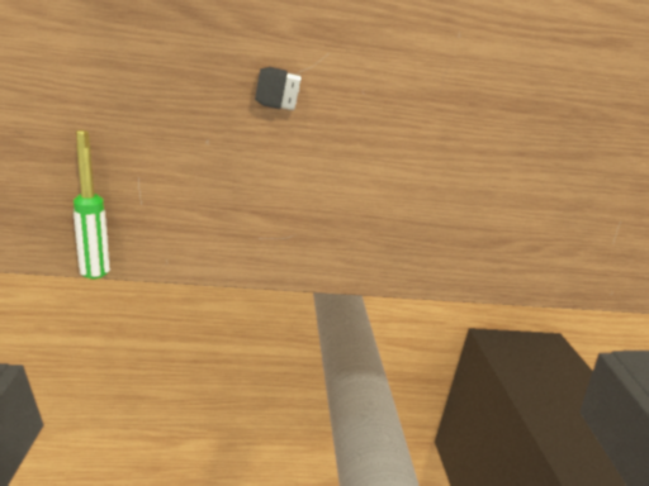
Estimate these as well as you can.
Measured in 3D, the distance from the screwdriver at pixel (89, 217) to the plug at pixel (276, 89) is 0.152m.
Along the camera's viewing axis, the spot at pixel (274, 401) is 1.518m out.
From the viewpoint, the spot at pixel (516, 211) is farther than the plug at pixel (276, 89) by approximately 0.067m.
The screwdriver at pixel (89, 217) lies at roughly 0.339m from the camera.
